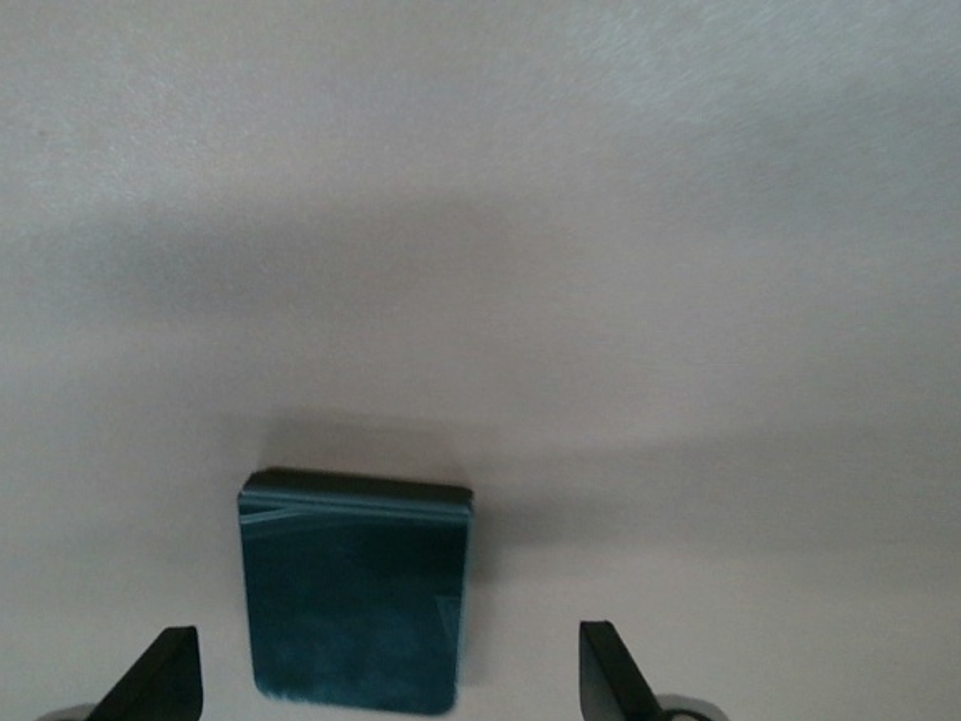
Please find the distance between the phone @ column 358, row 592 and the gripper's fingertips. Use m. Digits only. 0.038
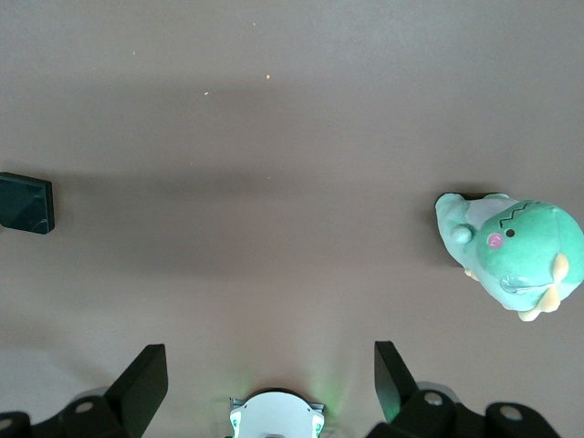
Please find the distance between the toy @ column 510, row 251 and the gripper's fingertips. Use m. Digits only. 0.311
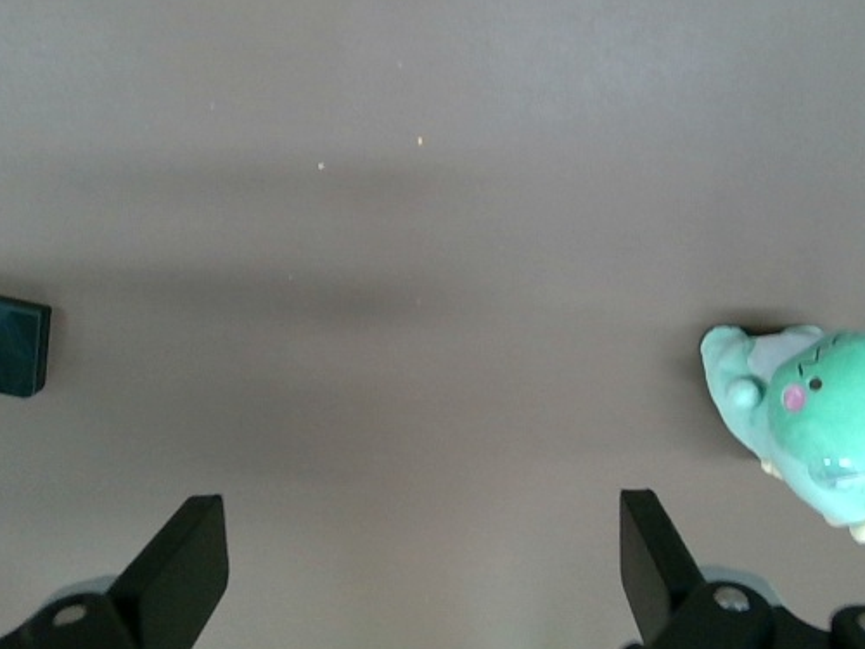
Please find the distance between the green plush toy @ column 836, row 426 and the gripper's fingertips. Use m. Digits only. 0.345
